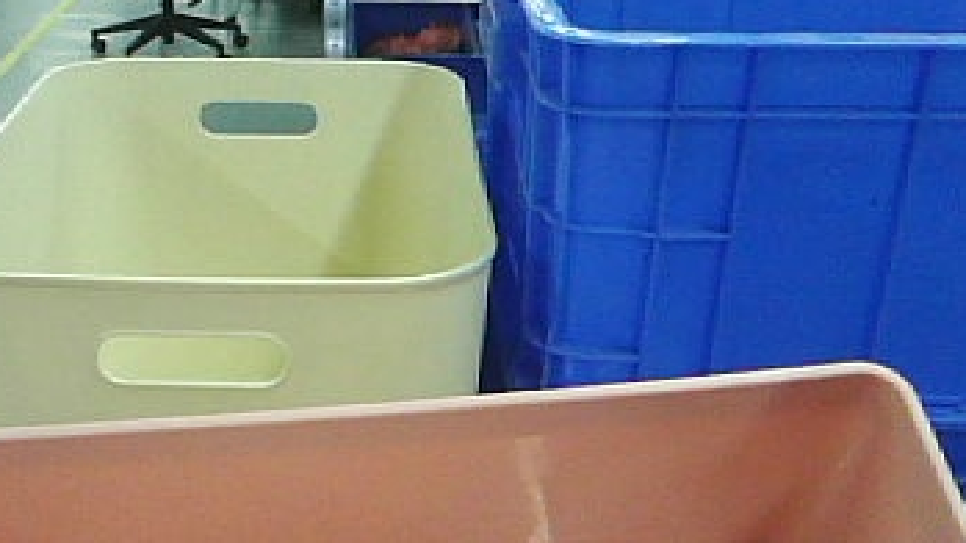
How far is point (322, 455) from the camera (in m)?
0.414
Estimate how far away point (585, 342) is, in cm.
57.0
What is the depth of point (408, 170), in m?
0.871
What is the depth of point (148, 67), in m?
0.861
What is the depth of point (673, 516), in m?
0.458
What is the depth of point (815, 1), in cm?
80.1
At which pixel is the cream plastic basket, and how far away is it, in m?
(87, 239), 0.879 m
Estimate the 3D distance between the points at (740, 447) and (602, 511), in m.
0.050
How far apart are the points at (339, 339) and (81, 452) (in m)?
0.168
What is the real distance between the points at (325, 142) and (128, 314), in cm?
36.4
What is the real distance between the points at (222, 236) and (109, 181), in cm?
8.2
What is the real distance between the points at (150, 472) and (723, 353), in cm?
27.1
